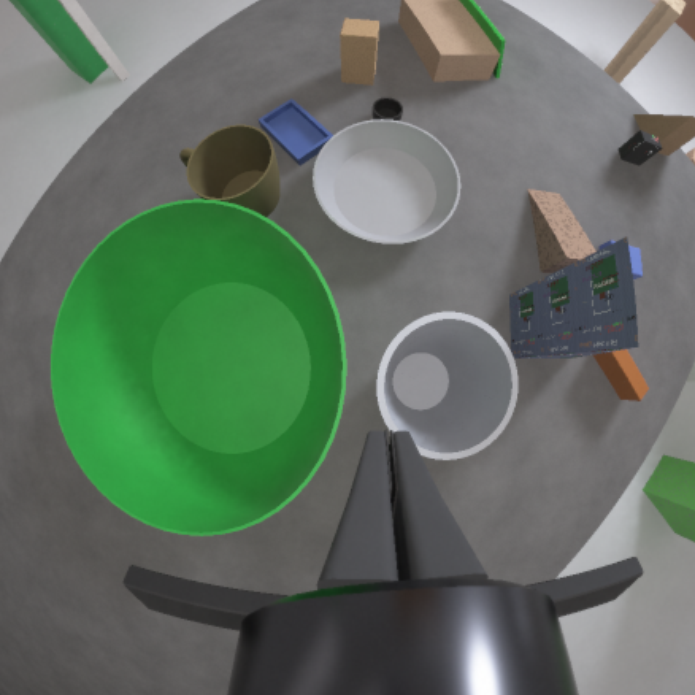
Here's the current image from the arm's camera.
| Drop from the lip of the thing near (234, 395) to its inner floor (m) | 0.110 |
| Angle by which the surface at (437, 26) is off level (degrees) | 0 |
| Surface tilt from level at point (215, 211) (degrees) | 88 |
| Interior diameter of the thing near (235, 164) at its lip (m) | 0.074 |
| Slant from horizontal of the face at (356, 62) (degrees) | 90 |
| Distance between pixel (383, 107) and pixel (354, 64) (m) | 0.060 |
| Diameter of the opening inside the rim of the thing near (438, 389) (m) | 0.084 |
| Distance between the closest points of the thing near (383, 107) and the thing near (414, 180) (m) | 0.013 |
